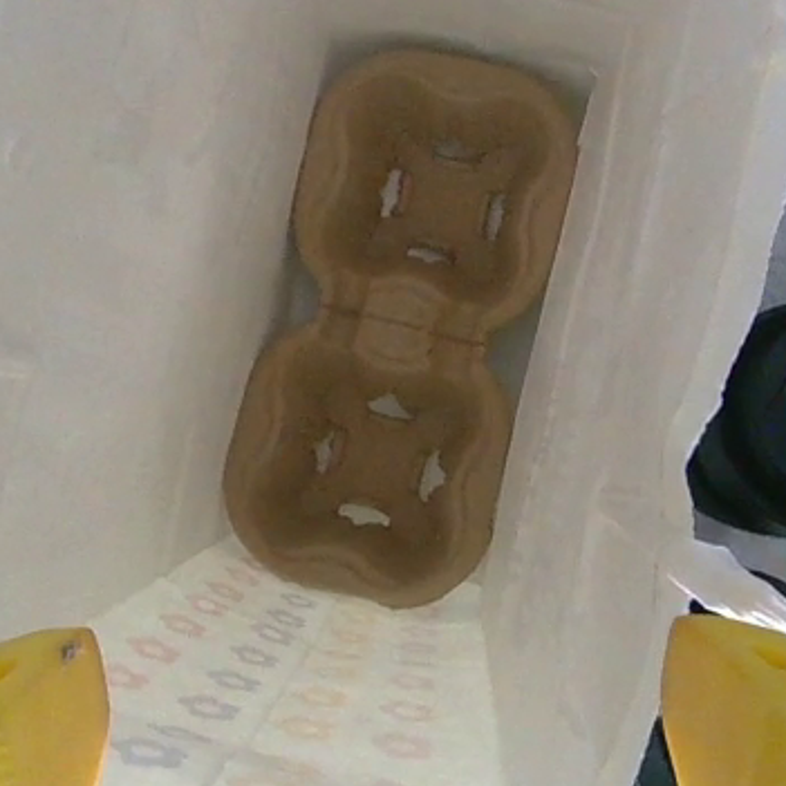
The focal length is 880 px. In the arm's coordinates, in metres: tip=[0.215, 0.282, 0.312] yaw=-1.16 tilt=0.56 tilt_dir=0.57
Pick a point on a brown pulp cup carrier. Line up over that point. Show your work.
Brown pulp cup carrier: pixel (440, 164)
Spot straight below the gripper: (443, 491)
Offset right in the image ~ 0.001 m
Offset up in the image ~ 0.141 m
Image right, in the arm's axes = (cos(yaw), sin(yaw)) = (cos(-1.16), sin(-1.16)) = (0.399, -0.917)
Image up, in the arm's axes = (-sin(yaw), cos(yaw)) = (0.917, 0.399)
Move = offset right * image right + offset up * image up = 0.001 * (0.399, -0.917) + 0.141 * (0.917, 0.399) = (0.130, 0.055) m
Target = tip + move = (0.215, 0.282) + (0.130, 0.055) = (0.345, 0.337) m
Distance to move = sqrt(0.130**2 + 0.055**2) = 0.141 m
Lined up before moving (within 0.02 m)? 0.141 >= 0.02, so no
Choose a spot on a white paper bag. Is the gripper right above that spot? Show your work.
White paper bag: pixel (81, 260)
Spot straight below the gripper: (443, 491)
Offset right in the image ~ -0.071 m
Offset up in the image ~ 0.062 m
Image right, in the arm's axes = (cos(yaw), sin(yaw)) = (cos(-1.16), sin(-1.16)) = (0.399, -0.917)
Image up, in the arm's axes = (-sin(yaw), cos(yaw)) = (0.917, 0.399)
Move = offset right * image right + offset up * image up = -0.071 * (0.399, -0.917) + 0.062 * (0.917, 0.399) = (0.029, 0.090) m
Target = tip + move = (0.215, 0.282) + (0.029, 0.090) = (0.244, 0.372) m
Distance to move = sqrt(0.029**2 + 0.090**2) = 0.095 m
Lined up (within 0.02 m)? 0.095 >= 0.02, so no
